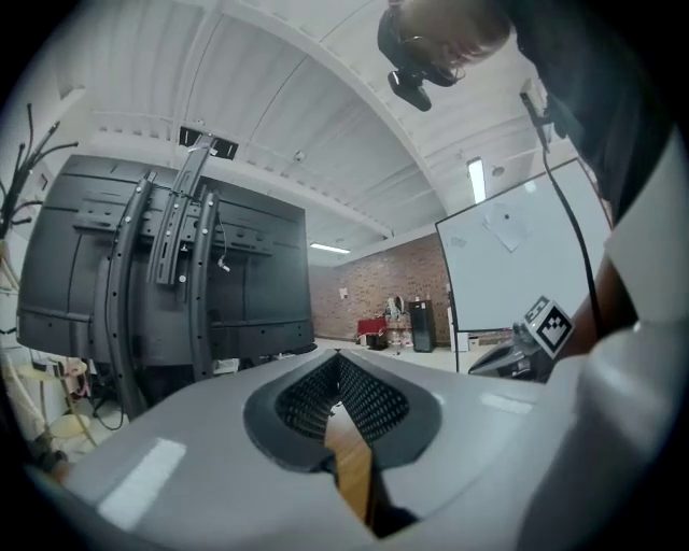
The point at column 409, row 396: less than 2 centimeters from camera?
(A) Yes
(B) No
B
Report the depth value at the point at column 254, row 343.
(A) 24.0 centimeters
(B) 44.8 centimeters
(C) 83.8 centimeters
B
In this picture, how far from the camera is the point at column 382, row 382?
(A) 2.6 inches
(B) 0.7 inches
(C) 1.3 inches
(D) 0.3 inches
A
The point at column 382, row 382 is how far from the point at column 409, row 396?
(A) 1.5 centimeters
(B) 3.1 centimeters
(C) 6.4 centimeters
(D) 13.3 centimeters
A
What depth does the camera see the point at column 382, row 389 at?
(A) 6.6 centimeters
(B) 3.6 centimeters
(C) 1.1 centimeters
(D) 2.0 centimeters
A
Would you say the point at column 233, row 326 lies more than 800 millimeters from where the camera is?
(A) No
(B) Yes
A
